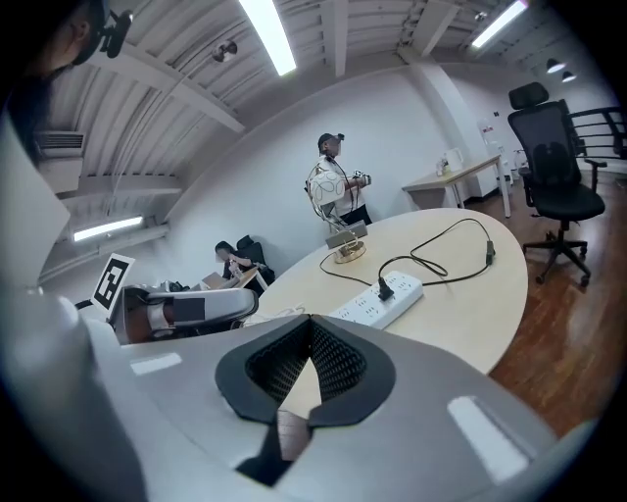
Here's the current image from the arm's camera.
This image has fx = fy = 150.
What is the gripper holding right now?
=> Nothing, it looks empty
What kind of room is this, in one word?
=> Office
Distance of the spot at <301, 278> from the lens in m?
=> 0.65 meters
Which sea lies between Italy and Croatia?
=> The Adriatic Sea
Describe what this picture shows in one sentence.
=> A wide, fisheye view over a gripper shows a light round-edged table with a white power strip and black cable, with people and a black office chair further back in a white-walled room.
Determine whether the spot at <265, 120> or the plug seen at <385, 289> is closer to the camera.
=> the plug seen at <385, 289>
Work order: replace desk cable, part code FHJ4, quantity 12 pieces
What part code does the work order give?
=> The part code on the work order is FHJ4.
